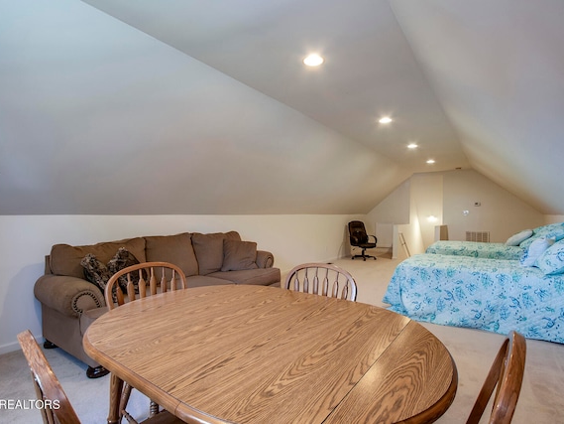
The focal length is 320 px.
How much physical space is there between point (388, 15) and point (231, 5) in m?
0.87

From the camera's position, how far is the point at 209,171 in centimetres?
352

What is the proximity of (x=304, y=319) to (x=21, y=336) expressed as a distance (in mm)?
872

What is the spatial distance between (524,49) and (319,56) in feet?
4.00

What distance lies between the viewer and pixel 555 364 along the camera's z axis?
2326 mm

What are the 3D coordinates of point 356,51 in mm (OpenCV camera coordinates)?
(511, -1101, 2167)

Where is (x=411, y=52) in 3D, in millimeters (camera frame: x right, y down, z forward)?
(903, -1109, 2191)

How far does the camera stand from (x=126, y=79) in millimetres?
2188

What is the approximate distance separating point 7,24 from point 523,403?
3.51 m

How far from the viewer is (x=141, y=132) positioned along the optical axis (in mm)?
2627

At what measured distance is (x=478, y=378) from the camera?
2135mm

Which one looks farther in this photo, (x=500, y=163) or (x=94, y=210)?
(x=500, y=163)

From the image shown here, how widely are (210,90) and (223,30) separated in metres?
0.74

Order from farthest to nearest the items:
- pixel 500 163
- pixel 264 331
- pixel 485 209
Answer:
pixel 485 209
pixel 500 163
pixel 264 331

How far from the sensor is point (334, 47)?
2.11 m

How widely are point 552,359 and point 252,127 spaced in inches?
127

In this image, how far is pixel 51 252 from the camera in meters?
2.75

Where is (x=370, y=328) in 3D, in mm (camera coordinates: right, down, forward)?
(320, 420, 1144)

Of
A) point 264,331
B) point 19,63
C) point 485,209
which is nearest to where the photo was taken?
point 264,331

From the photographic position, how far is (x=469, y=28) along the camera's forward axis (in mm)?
1515

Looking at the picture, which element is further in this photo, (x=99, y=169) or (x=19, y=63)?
(x=99, y=169)

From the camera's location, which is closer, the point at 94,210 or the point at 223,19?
the point at 223,19

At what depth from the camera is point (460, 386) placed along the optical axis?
6.72 feet
